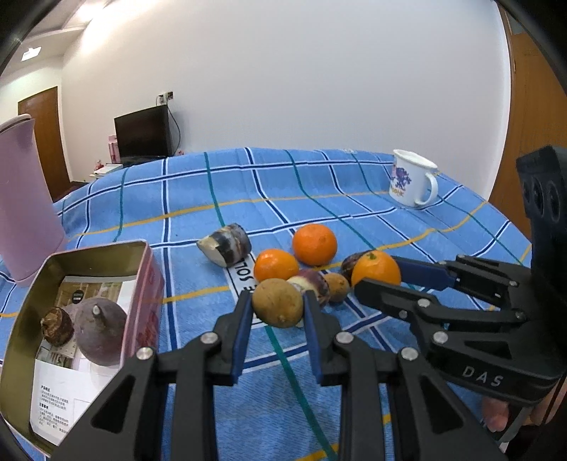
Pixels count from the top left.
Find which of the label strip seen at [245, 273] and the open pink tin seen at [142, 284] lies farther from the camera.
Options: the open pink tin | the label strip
the label strip
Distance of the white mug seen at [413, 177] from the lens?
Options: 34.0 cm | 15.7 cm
34.0 cm
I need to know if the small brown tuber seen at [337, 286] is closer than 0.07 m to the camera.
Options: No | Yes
No
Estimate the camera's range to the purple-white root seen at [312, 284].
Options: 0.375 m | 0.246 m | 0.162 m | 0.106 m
0.162 m
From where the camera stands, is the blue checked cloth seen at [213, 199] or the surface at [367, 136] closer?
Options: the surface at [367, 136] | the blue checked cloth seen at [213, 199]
the blue checked cloth seen at [213, 199]
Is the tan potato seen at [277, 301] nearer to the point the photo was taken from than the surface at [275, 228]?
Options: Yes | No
Yes
